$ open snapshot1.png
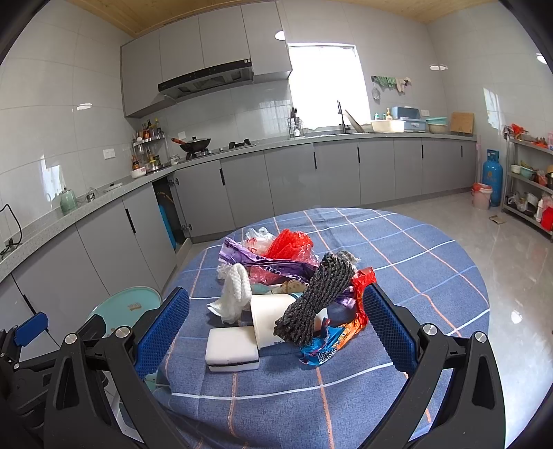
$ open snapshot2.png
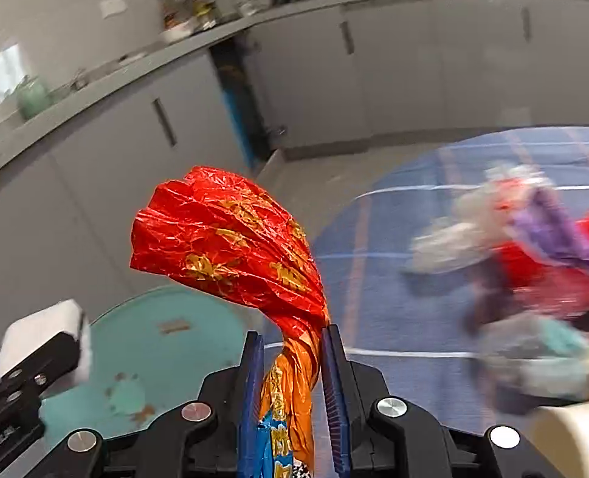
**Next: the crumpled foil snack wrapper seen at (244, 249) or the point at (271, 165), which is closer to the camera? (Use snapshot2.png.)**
the crumpled foil snack wrapper seen at (244, 249)

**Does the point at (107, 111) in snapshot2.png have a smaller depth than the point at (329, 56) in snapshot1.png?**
yes

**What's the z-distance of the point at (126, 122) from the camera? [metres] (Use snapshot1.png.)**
roughly 1.686 meters

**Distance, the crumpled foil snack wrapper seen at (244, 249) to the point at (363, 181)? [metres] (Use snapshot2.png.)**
roughly 1.546 meters

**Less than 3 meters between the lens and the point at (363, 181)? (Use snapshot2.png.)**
yes

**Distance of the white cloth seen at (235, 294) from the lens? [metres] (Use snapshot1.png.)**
roughly 0.240 meters

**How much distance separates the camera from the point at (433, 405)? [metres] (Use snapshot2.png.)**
roughly 0.186 meters

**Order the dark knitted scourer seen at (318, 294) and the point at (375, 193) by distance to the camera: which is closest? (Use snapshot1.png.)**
the dark knitted scourer seen at (318, 294)

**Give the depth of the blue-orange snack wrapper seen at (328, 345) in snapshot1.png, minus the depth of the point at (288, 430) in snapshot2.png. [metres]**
0.104 meters

